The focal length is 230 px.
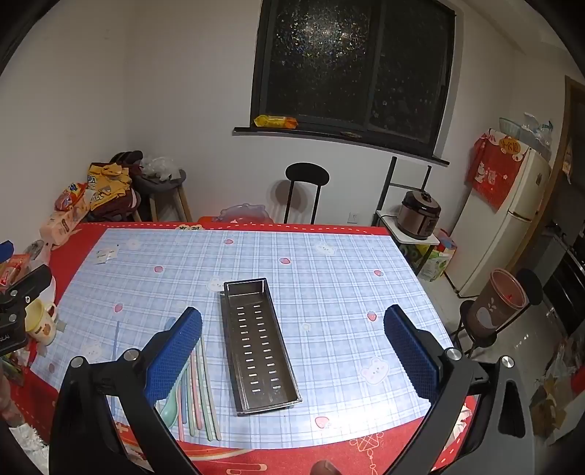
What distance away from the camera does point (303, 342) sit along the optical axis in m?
0.430

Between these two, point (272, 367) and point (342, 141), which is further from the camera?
point (342, 141)

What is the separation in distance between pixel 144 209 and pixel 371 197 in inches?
59.58

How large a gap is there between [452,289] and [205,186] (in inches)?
84.60

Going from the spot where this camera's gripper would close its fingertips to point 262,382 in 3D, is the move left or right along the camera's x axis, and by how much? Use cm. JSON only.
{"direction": "left", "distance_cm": 5.4}

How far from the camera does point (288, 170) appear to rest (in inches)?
48.58

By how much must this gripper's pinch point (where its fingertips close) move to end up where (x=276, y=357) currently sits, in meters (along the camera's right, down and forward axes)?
(-0.030, 0.184, 0.267)

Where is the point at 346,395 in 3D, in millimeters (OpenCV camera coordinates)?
(102, 283, 340)

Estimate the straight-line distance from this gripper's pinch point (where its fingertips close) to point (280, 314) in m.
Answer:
0.372

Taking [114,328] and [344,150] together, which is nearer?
[114,328]

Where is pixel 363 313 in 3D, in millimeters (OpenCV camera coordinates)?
(171, 168, 498)

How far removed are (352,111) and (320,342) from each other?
1410mm

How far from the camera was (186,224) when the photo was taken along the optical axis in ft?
2.332

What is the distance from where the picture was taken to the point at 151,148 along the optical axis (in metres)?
1.147

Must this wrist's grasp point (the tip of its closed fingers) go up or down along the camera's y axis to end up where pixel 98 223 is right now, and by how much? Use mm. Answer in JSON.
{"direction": "up", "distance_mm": 116}

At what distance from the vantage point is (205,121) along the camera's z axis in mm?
1122

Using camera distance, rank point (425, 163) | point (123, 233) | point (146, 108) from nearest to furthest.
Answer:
point (123, 233) < point (146, 108) < point (425, 163)

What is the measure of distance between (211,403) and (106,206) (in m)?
0.916

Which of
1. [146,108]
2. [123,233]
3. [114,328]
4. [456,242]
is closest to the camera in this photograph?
[114,328]

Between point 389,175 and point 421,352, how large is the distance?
1607 millimetres

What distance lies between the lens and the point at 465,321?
835 millimetres

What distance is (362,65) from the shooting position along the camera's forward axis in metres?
1.067

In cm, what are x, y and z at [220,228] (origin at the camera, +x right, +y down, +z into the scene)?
(-23.0, -4.7, 70.9)

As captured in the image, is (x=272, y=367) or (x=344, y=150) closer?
(x=272, y=367)

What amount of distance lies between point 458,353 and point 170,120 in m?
1.507

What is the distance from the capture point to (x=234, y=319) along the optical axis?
0.455 meters

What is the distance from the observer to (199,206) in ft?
4.732
